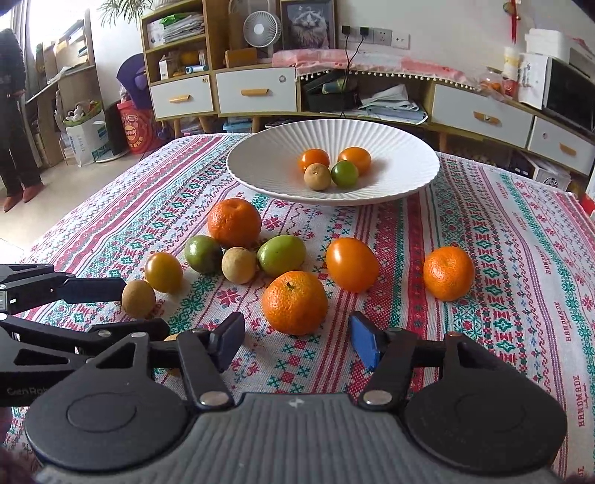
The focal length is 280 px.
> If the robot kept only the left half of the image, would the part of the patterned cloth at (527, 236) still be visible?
no
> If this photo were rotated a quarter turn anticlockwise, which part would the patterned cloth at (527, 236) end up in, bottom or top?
top
